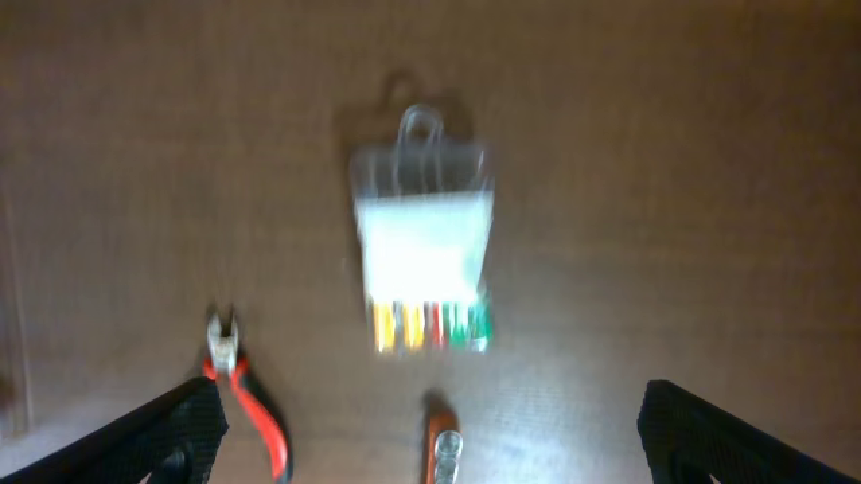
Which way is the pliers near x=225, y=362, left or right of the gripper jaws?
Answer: Left, judging by the image.
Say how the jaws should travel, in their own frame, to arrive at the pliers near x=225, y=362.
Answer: Move 11.3 cm left, 9.1 cm down and 12.0 cm forward.
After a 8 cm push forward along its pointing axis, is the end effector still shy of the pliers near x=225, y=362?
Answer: yep
